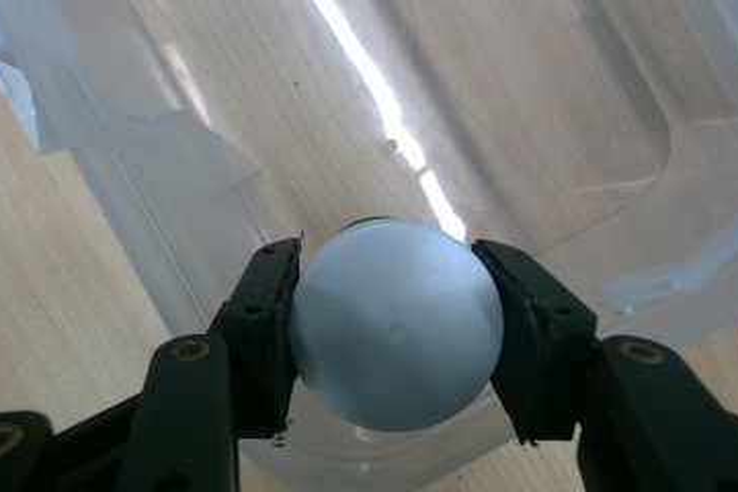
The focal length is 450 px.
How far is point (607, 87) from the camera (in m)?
0.19
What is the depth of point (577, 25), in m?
0.19
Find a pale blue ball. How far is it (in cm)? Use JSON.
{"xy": [396, 324], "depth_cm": 7.8}
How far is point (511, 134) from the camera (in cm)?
19.0
